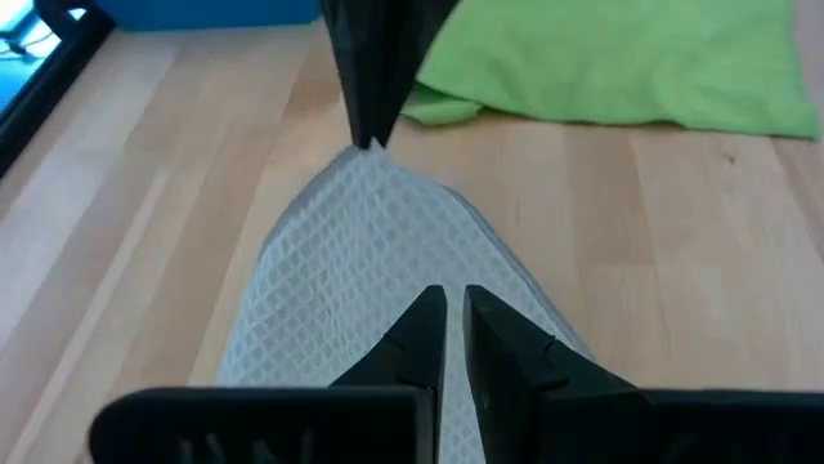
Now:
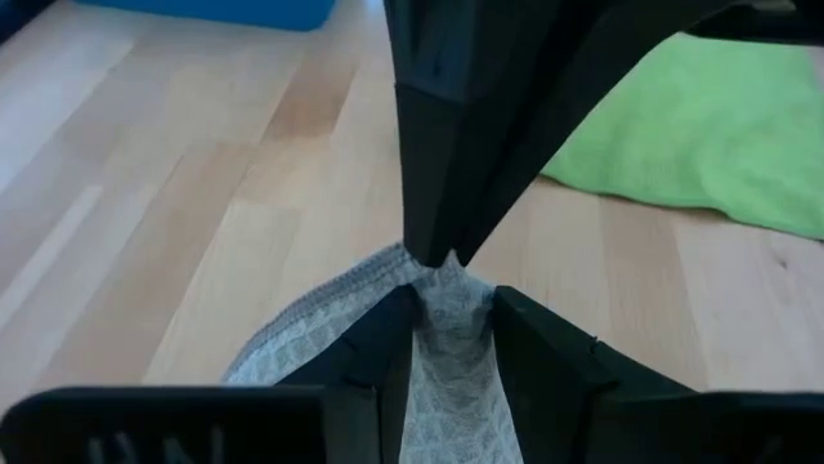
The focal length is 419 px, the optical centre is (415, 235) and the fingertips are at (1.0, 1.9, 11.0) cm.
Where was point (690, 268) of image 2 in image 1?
[644, 174]
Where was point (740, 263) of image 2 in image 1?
[691, 164]
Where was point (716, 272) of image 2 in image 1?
[668, 174]
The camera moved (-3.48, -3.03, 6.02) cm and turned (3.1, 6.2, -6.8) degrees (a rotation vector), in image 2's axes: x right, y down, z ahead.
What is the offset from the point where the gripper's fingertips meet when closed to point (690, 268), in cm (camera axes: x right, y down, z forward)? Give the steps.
Same point in image 1: (644, 174)
Lens distortion: small
Corrected for the turn = (644, 174) rotated by (-3.1, -6.2, 6.8) degrees = (591, 223)
Parallax in x = 591 − 690 = -99 px
Pixels from centre = 591 − 415 = 176 px
Depth = (focal length × move right − pixels from centre × move ahead) / parallax = (419 × (-3.48) − 176 × 6.02) / (-99) = (-1458.12 − 1059.52) / (-99) = -2517.64 / (-99) = 25.4 cm
Right of the camera ≈ 16.9 cm
Down from the camera ≈ 2.0 cm
Offset = (right, down, depth) − fingertips = (16.9, 2.0, 25.4) − (1.0, 1.9, 11.0) = (15.9, 0.1, 14.4) cm
Between the fingers? no
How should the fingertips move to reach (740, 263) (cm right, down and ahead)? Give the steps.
Same point in image 1: (691, 164)
Lens distortion: small
Corrected for the turn = (691, 164) rotated by (-3.1, -6.2, 6.8) degrees = (633, 219)
Parallax in x = 633 − 740 = -107 px
Pixels from centre = 633 − 415 = 218 px
Depth = (focal length × move right − pixels from centre × move ahead) / parallax = (419 × (-3.48) − 218 × 6.02) / (-107) = (-1458.12 − 1312.36) / (-107) = -2770.48 / (-107) = 25.9 cm
Right of the camera ≈ 20.4 cm
Down from the camera ≈ 1.7 cm
Offset = (right, down, depth) − fingertips = (20.4, 1.7, 25.9) − (1.0, 1.9, 11.0) = (19.4, -0.2, 14.9) cm
Between the fingers? no
